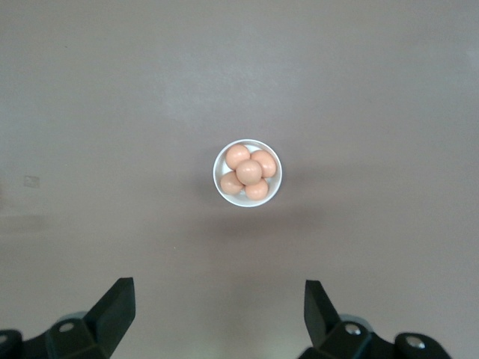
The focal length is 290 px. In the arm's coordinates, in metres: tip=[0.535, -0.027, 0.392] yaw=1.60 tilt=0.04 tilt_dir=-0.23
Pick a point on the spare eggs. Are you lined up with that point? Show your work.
Spare eggs: at (248, 170)
Where the gripper would land: (235, 183)
Offset right in the image ≈ 0.024 m
Offset up in the image ≈ 0.021 m
Image right, in the arm's axes = (cos(yaw), sin(yaw)) = (cos(1.60), sin(1.60)) = (-0.029, 1.000)
Image up, in the arm's axes = (-sin(yaw), cos(yaw)) = (-1.000, -0.029)
Move = offset right × image right + offset up × image up = 0.024 × (-0.029, 1.000) + 0.021 × (-1.000, -0.029) = (-0.022, 0.023) m
New position = tip + move = (0.535, -0.027) + (-0.022, 0.023) = (0.513, -0.004) m
Length of the move = √((-0.022)² + 0.023²) = 0.032 m
Lined up (within 0.02 m)? 0.032 ≥ 0.02, so no
